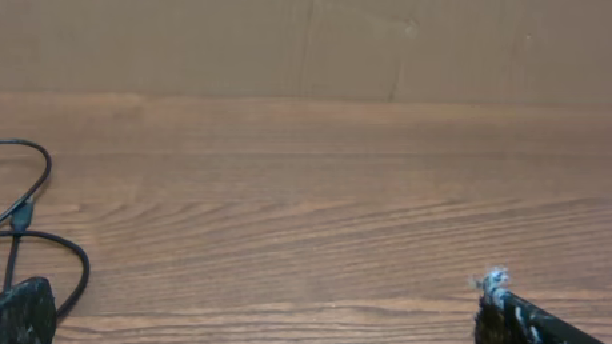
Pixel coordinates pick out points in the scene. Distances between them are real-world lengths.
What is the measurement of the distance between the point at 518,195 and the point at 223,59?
39.6 cm

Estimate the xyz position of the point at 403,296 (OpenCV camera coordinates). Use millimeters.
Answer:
(72, 93, 336)

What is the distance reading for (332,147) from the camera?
52.1 cm

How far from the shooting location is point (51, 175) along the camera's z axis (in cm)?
40.1

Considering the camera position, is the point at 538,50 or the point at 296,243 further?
the point at 538,50

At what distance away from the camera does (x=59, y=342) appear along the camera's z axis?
0.260m

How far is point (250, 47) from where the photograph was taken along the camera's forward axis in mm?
580

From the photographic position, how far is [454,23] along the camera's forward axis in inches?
24.75

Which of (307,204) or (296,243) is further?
(307,204)

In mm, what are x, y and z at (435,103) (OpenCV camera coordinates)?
(200, -107, 687)

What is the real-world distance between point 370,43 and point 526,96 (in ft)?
0.964

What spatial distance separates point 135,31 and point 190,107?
0.391 ft

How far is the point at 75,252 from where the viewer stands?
322 mm

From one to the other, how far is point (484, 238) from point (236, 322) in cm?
24.4

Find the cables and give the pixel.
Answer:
(15,220)

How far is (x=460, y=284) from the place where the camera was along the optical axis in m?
0.356

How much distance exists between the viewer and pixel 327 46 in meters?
0.603

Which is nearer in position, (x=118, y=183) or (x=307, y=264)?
(x=307, y=264)
